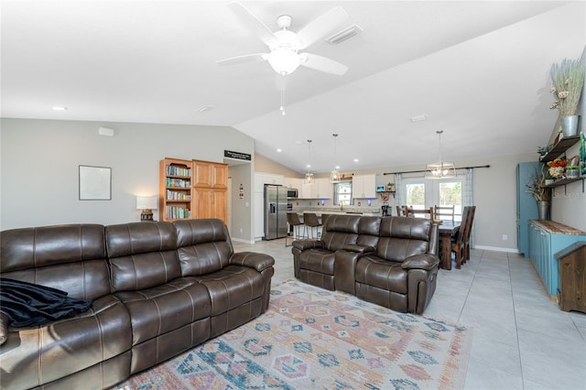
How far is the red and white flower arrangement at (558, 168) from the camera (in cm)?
330.7
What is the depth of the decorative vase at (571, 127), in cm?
285.4
